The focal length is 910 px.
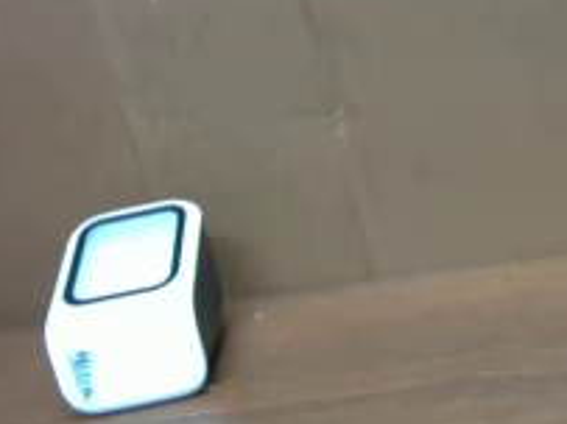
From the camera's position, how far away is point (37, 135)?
69.6 cm

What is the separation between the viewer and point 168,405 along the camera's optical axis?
558 mm

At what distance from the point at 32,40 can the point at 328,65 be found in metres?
0.204

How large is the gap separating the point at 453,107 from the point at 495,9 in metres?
0.069

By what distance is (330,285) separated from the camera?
672 mm

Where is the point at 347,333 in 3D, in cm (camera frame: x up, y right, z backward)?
(-7.9, 4.3, -58.7)

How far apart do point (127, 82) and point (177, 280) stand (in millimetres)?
166

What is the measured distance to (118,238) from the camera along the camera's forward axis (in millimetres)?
612

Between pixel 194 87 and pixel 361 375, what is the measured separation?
238 millimetres

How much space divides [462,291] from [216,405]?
17.9 cm

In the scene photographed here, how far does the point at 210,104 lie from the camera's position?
64.8cm

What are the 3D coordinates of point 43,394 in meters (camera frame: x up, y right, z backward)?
(-0.121, -0.152, -0.625)

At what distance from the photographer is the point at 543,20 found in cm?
56.4

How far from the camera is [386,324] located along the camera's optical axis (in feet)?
1.904

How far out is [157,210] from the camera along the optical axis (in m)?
0.626

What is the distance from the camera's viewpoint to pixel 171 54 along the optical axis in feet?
2.112

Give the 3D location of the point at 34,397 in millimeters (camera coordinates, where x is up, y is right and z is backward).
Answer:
(-122, -157, -623)
